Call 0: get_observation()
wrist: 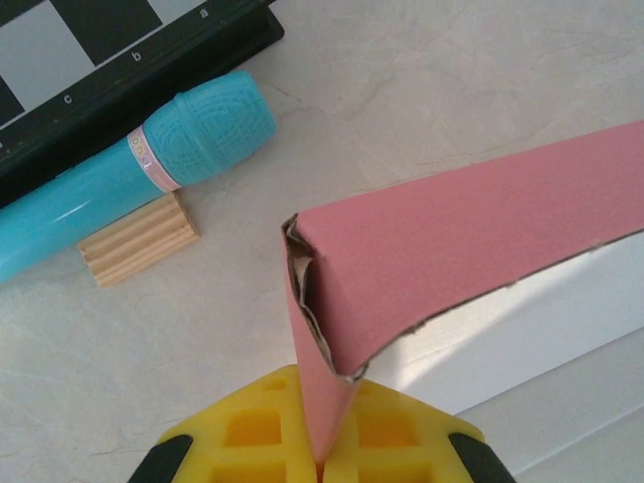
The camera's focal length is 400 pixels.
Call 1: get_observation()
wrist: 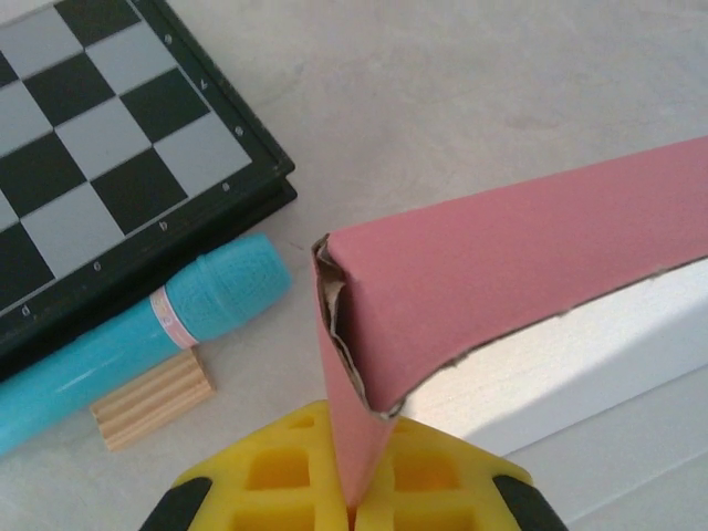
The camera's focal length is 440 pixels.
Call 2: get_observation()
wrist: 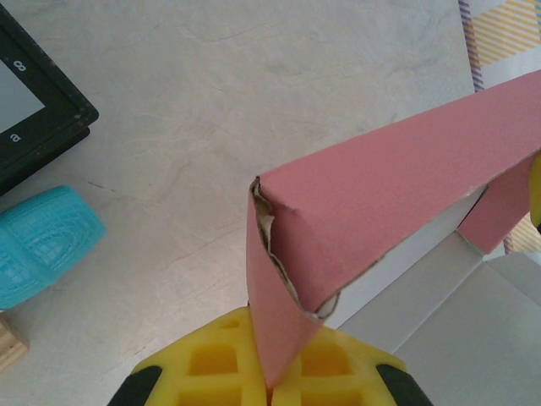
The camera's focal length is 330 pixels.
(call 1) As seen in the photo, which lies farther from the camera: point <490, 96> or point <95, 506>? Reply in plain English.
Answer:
Point <490, 96>, by depth.
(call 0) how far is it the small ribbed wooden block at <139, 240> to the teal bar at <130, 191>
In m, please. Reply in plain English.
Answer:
approx 0.030 meters
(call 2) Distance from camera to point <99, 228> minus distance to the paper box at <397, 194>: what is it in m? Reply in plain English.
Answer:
About 0.120 meters further away.
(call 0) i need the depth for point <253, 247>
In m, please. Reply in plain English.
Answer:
Roughly 0.236 meters from the viewpoint.
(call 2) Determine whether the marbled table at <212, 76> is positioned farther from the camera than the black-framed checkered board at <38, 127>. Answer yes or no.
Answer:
yes
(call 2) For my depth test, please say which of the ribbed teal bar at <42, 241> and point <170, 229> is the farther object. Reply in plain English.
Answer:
Farther: point <170, 229>
